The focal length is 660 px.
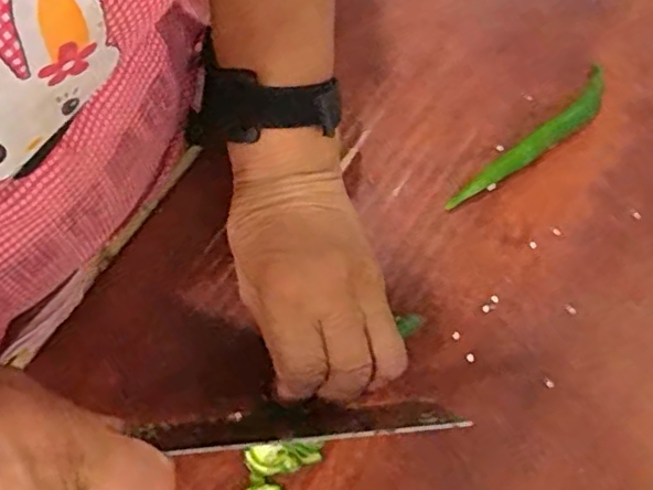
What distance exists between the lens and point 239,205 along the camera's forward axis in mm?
329

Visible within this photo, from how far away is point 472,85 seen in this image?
411mm

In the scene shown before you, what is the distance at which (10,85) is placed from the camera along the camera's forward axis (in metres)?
0.173

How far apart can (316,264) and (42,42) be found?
6.35 inches

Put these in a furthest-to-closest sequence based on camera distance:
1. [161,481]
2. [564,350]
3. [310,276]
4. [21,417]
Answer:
[564,350], [310,276], [161,481], [21,417]

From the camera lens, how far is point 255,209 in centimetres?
32.0

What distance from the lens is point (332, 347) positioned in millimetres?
311

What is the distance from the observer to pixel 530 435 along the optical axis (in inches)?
14.43

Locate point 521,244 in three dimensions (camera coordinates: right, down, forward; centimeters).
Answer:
(10.9, -0.3, 39.0)

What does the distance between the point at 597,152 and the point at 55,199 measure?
30.8cm

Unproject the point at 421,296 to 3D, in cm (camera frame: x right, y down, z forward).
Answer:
(5.1, 2.6, 37.6)

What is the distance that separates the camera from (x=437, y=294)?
0.377 metres

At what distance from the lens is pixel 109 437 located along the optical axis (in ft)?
0.809

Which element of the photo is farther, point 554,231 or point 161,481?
point 554,231

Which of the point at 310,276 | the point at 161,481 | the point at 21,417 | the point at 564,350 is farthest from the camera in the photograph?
the point at 564,350

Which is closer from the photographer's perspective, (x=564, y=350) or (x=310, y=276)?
(x=310, y=276)

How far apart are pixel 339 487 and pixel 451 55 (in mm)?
261

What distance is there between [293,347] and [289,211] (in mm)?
64

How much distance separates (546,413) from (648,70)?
22.1 centimetres

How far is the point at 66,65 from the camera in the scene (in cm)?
18.5

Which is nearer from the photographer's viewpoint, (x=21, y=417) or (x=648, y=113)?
(x=21, y=417)

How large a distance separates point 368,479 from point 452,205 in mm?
155

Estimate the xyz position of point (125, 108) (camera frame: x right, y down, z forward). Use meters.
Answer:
(-0.091, -0.062, 0.283)
